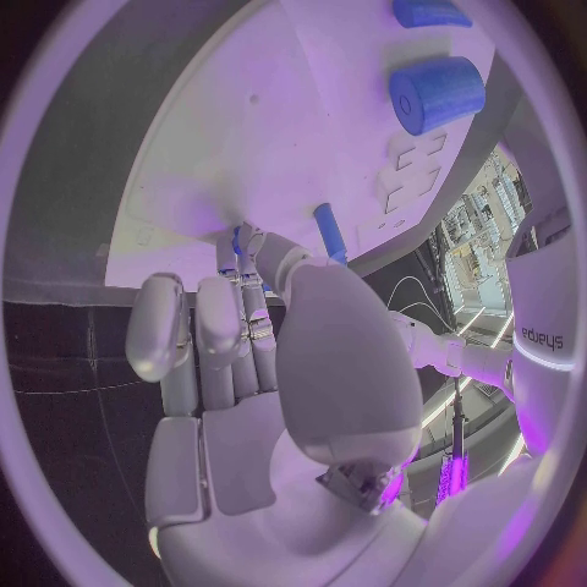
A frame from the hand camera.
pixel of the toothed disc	not found
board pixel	<208, 147>
